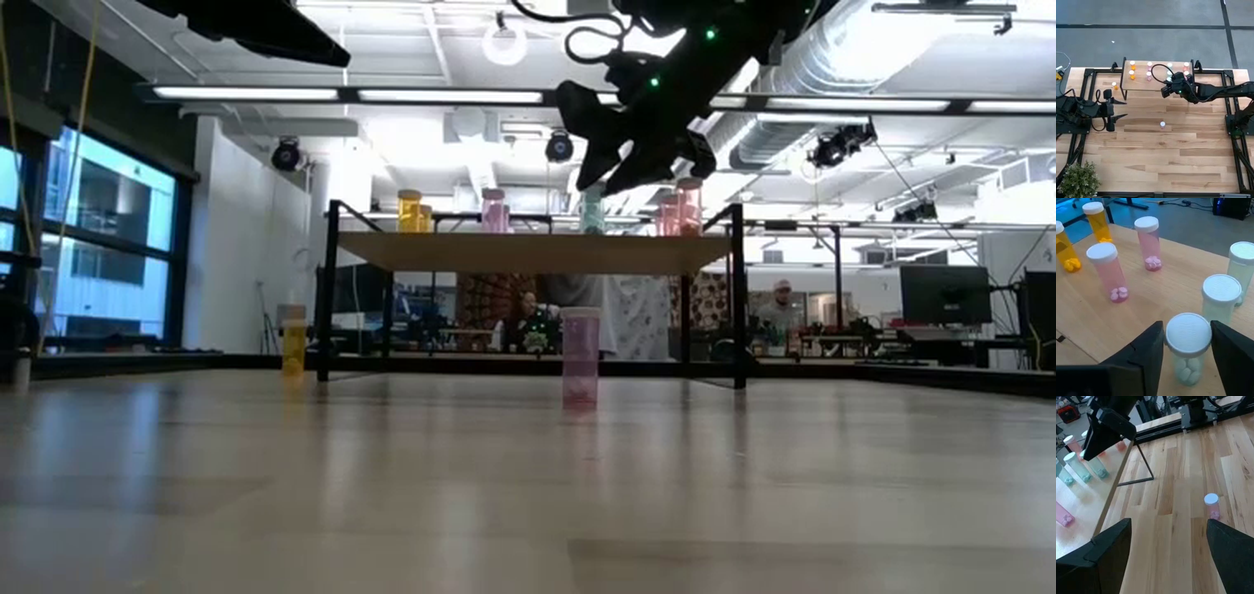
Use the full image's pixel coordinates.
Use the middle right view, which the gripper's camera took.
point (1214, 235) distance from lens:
2080 mm
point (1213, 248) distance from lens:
1910 mm
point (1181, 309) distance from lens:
184 mm
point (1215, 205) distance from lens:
2384 mm
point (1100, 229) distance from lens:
265 mm
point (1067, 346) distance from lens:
347 mm
